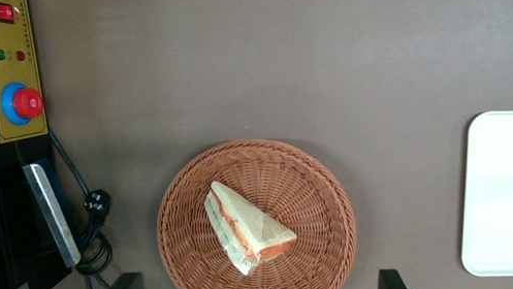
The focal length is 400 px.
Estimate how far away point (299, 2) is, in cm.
58.4
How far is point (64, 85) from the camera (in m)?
0.609
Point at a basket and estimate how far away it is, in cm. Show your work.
Pixel: (311, 283)
Opposite edges: (157, 233), (356, 233)
Size in pixels = 356 - 157 = 199 px
Real size ~ 29.3 cm
Depth = focal length * real size / size in pixels = 400 * 29.3 / 199 = 58.9 cm
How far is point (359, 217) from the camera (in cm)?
63.5
